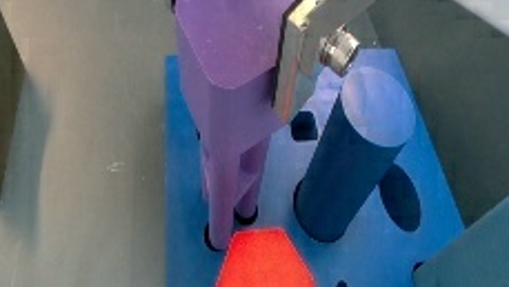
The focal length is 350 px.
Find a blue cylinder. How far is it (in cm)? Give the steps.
Location: (372, 119)
Endpoints: (320, 142), (383, 170)
Span in the image = sqrt((383 - 320)^2 + (170 - 142)^2) = 69 px
Actual span: about 3.7 cm
Depth = focal length * actual span / span in the image = 350 * 3.7 / 69 = 18.8 cm
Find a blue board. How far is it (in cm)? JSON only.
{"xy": [376, 259], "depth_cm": 25.1}
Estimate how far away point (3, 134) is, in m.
0.315
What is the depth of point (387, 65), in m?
0.331
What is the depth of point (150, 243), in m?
0.296
